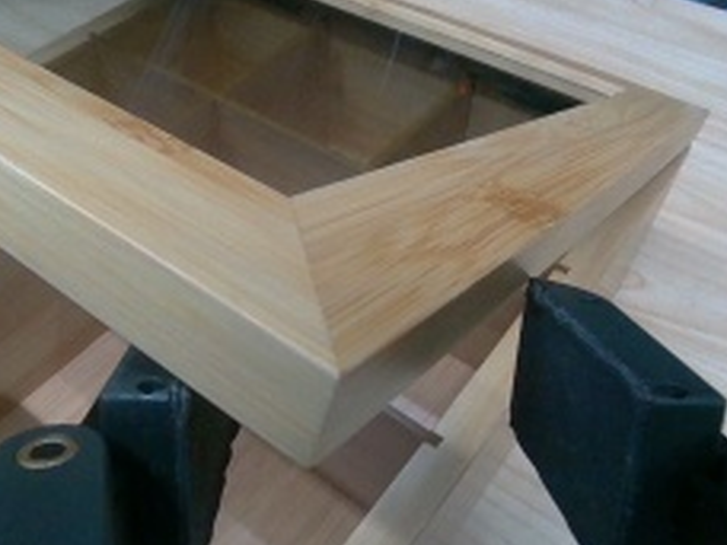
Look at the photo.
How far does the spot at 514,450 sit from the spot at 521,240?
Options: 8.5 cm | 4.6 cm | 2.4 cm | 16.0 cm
16.0 cm
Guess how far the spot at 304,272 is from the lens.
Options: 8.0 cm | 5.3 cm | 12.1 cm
8.0 cm
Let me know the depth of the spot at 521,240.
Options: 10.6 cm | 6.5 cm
10.6 cm
